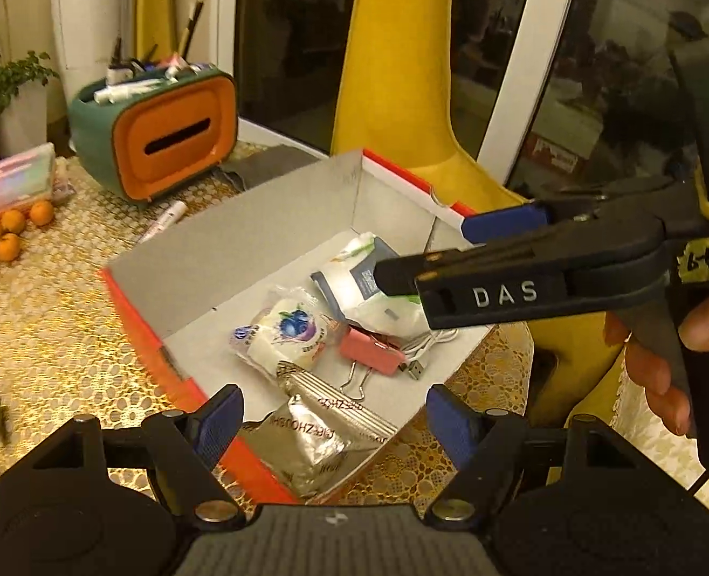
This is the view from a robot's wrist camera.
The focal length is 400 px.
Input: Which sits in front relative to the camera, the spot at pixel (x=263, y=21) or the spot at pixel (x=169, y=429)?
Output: the spot at pixel (x=169, y=429)
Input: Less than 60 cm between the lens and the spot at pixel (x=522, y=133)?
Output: no
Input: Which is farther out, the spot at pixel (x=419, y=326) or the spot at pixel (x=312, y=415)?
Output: the spot at pixel (x=419, y=326)
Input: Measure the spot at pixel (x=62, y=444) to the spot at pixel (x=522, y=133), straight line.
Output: about 106.6 cm
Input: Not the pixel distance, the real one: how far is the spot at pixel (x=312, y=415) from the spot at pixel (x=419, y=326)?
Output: about 12.9 cm
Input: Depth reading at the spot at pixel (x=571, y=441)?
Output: about 7.7 cm
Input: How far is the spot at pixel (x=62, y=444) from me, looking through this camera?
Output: about 7.0 cm
